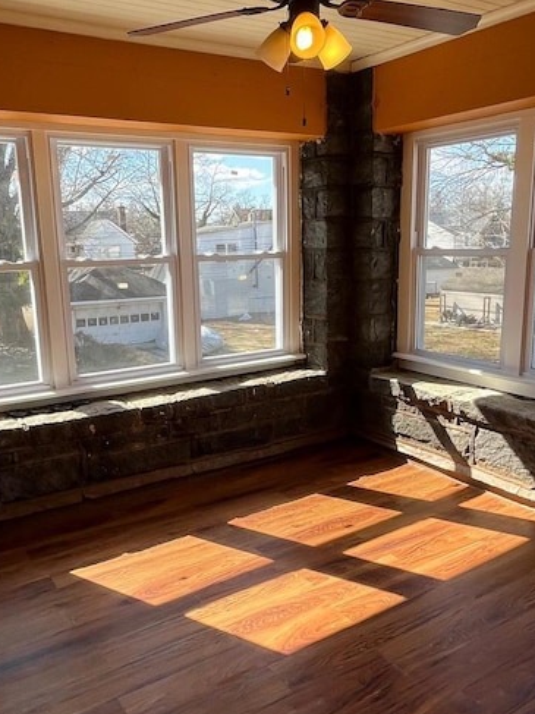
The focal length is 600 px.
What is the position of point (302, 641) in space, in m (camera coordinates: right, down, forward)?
(0.13, 1.11, 2.32)

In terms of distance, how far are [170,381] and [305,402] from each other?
39.0 inches

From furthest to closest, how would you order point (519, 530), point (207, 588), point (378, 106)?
point (378, 106)
point (519, 530)
point (207, 588)

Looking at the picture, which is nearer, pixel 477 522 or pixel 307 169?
pixel 477 522

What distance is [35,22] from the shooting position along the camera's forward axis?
309 centimetres

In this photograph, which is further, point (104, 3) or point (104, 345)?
point (104, 345)

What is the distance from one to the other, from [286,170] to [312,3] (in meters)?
2.18

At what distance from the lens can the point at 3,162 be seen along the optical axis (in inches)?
130

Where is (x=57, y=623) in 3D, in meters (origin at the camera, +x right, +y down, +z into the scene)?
(-0.87, 1.11, 2.43)

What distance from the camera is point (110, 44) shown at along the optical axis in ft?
11.0

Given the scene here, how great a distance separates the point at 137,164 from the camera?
373 cm

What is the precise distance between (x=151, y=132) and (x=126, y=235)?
2.10 ft

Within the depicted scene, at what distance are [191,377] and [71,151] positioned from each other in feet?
5.13

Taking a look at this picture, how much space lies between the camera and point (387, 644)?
231 centimetres

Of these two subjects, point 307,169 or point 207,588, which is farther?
point 307,169

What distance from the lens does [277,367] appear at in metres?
4.41

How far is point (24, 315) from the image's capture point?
3.45m

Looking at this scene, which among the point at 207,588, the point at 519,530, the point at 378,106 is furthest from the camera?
the point at 378,106

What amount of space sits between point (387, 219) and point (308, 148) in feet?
2.42

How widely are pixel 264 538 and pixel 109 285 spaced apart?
1.80m

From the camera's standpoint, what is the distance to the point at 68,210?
3525mm

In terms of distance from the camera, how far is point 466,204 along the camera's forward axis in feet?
13.0

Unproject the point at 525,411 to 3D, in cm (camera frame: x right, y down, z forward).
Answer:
(144, 31, 345)
